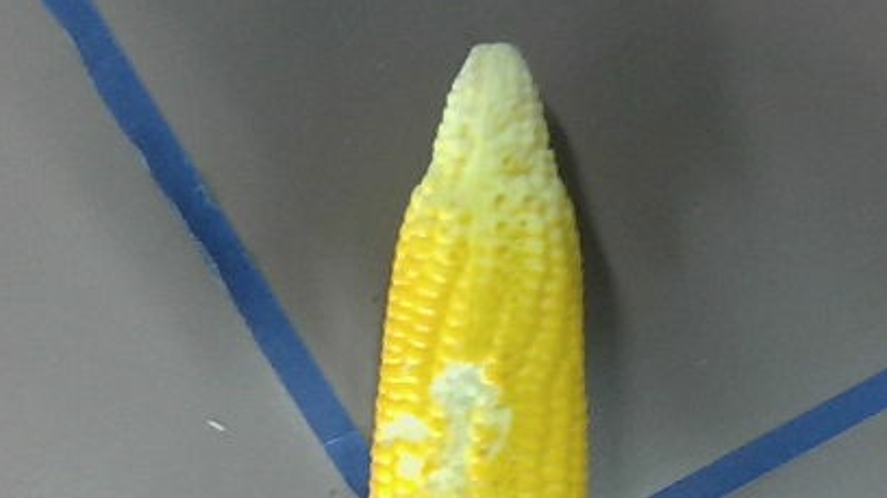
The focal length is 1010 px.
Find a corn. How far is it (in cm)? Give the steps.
Pixel: (479, 486)
Edge pixels: (375, 423), (585, 434)
Span in the image = sqrt((585 - 375)^2 + (434 - 423)^2) = 210 px
Real span ≈ 4.7 cm
Depth = focal length * real span / span in the image = 1010 * 4.7 / 210 = 22.6 cm
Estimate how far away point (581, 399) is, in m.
0.23
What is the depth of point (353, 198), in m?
0.25
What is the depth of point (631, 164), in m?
0.25
